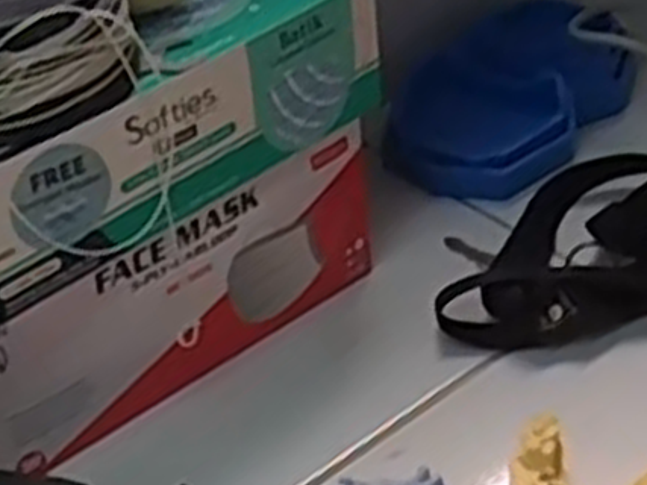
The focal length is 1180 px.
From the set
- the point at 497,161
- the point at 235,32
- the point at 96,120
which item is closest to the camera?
the point at 96,120

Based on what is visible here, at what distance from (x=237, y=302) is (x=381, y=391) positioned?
0.11m

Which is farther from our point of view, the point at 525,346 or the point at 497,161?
the point at 497,161

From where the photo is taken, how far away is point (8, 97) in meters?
0.40

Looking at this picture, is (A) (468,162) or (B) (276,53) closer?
(B) (276,53)

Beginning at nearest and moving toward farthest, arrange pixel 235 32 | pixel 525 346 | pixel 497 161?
pixel 235 32 → pixel 525 346 → pixel 497 161

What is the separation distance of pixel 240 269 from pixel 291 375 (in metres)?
0.09

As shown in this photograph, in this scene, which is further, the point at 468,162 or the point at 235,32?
the point at 468,162

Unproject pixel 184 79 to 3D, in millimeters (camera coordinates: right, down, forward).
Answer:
(-49, -57, 432)

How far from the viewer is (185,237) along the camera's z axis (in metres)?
0.47

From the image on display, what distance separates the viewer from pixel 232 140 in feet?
1.51

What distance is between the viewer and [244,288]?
19.95 inches

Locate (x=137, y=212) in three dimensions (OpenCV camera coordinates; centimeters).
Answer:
(-6.8, -1.0, 44.2)

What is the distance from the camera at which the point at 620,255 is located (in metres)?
0.53

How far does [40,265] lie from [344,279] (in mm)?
172

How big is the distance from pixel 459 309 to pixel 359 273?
0.06 meters

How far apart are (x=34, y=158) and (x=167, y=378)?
5.17 inches

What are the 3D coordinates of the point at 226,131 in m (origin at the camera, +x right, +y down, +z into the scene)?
(-0.037, -0.042, 0.457)

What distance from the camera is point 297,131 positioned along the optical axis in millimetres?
485

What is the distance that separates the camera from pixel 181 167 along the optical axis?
1.470 feet

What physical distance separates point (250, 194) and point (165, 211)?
47mm

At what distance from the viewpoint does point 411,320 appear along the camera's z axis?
565 millimetres

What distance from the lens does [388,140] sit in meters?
0.63
